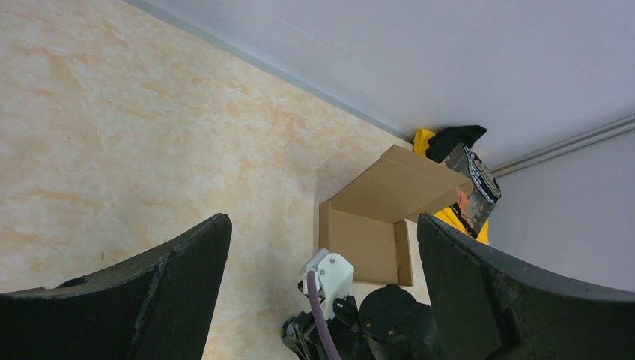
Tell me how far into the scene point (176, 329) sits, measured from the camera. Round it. ~0.09 m
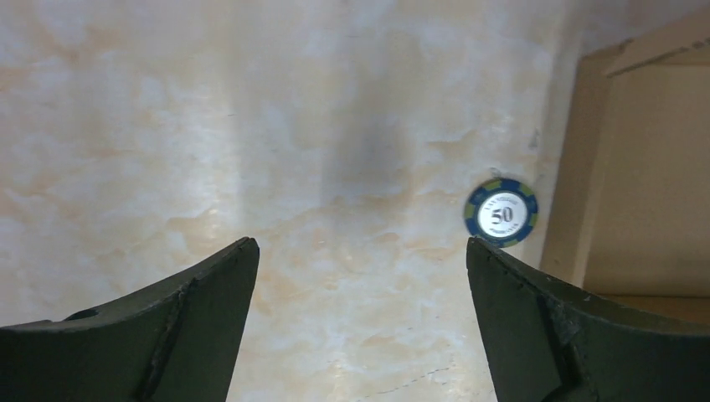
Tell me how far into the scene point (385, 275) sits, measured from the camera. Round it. ~0.21 m
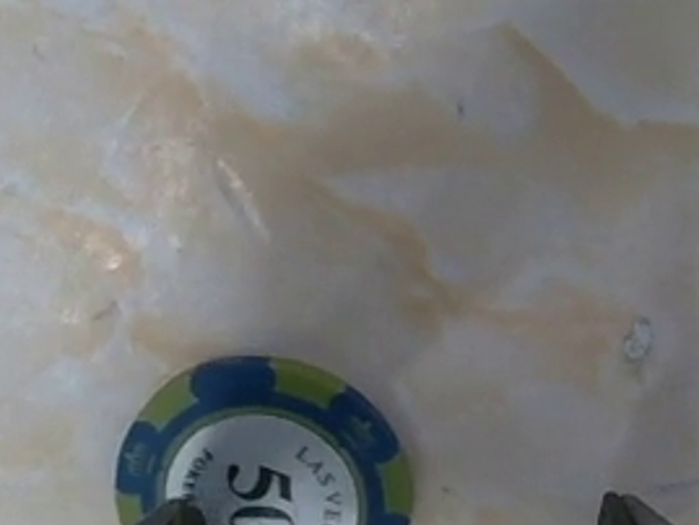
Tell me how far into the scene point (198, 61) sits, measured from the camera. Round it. ~0.14 m
